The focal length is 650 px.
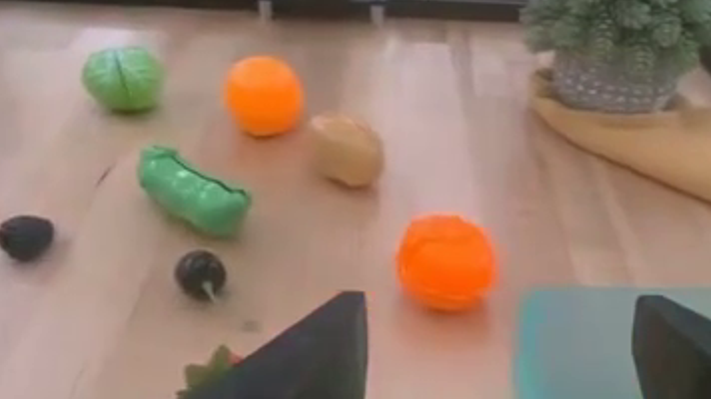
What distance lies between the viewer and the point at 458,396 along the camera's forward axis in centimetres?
29.4

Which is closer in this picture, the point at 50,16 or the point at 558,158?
the point at 558,158

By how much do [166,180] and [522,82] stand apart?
31.0 cm

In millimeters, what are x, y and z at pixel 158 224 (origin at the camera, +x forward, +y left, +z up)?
(396, 113, -15)

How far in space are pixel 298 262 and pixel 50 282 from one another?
0.418ft

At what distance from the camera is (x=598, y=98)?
45.3 centimetres

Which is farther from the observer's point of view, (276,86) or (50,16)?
(50,16)

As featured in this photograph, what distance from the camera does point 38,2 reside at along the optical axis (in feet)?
2.200

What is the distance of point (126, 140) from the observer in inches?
18.46

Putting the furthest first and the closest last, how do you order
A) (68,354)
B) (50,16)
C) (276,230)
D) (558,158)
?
(50,16), (558,158), (276,230), (68,354)

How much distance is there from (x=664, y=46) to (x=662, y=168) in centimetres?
8.1

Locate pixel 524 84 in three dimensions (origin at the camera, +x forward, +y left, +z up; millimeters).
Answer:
(545, -145, 98)

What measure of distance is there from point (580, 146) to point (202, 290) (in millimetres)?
288

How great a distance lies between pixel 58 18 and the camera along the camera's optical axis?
640 mm

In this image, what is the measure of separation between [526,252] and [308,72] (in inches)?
10.61

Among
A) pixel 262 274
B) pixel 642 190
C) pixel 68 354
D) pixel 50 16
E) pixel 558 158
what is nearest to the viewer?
pixel 68 354

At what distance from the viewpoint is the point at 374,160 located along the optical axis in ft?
1.341

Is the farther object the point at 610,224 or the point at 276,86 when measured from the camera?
the point at 276,86

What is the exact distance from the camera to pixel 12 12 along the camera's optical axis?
0.646 metres

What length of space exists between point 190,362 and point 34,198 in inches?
6.78

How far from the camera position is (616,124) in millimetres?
450

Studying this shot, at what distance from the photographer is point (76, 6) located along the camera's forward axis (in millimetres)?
664

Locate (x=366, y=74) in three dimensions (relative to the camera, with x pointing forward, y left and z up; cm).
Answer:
(55.8, -1.1, 10.5)
